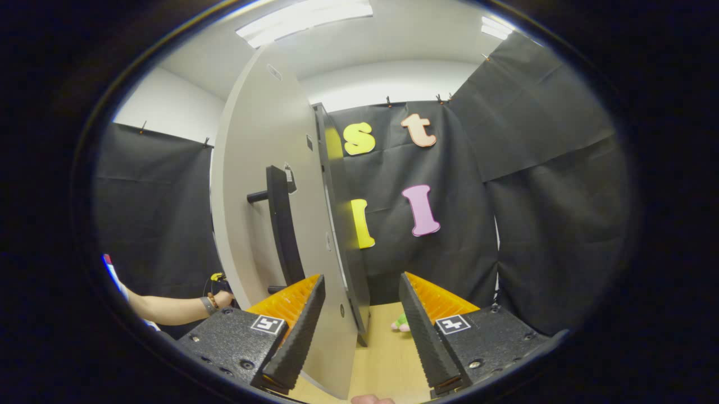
Give a pixel on a small green toy, and its distance along the optical axis in inches. If it isn't there, say "null".
x=400, y=323, 18.5 inches
